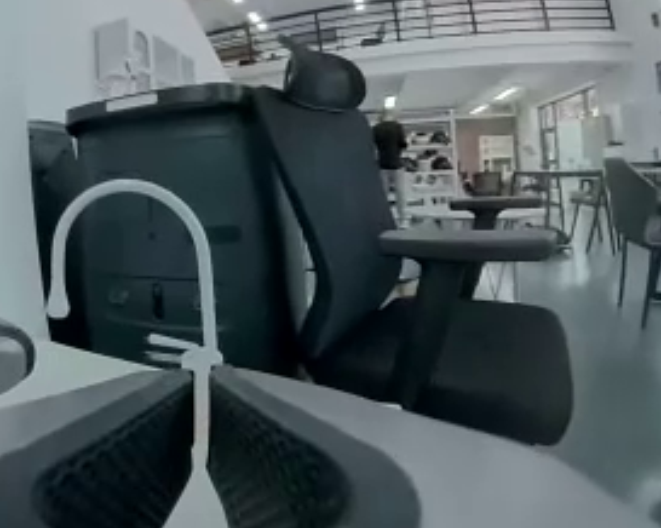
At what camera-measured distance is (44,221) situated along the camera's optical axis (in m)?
0.856

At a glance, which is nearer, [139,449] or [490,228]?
[139,449]

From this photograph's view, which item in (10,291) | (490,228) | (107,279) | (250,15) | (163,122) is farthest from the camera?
(250,15)

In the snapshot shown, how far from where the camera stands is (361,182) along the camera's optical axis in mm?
930

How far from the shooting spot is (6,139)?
481mm

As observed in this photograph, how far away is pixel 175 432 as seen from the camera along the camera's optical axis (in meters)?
0.094

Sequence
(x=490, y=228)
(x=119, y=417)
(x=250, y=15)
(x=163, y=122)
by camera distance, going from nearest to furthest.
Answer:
(x=119, y=417), (x=163, y=122), (x=490, y=228), (x=250, y=15)

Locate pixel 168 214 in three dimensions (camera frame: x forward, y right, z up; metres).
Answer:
(0.729, -0.345, 0.101)

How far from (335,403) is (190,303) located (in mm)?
749

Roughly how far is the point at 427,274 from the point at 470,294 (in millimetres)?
579

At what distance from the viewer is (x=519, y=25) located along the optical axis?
4.562 meters

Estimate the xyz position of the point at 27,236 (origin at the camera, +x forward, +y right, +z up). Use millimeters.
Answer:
(568, -599, 32)

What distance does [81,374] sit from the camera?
54.0cm

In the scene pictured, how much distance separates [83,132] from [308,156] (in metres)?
0.559

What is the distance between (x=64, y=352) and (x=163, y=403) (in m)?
0.687

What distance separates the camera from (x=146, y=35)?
1819mm

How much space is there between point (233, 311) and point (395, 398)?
372 millimetres

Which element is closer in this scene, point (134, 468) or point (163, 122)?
point (134, 468)

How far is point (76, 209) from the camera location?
1.200ft

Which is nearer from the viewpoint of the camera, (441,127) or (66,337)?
(66,337)

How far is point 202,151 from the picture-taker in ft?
2.313

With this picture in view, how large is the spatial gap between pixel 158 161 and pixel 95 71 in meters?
1.666

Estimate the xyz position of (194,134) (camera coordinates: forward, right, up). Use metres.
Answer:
(0.695, -0.276, 0.271)
